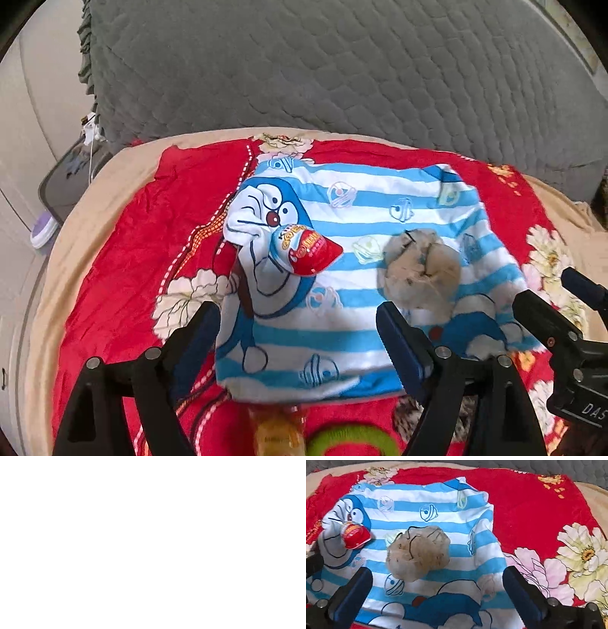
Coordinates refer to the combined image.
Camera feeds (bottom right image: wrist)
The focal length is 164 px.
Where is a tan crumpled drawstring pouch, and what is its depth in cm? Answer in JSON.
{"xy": [419, 552], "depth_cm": 22.2}
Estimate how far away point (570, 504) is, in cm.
28.8
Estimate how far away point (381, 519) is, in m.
0.320
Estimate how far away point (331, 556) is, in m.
0.258
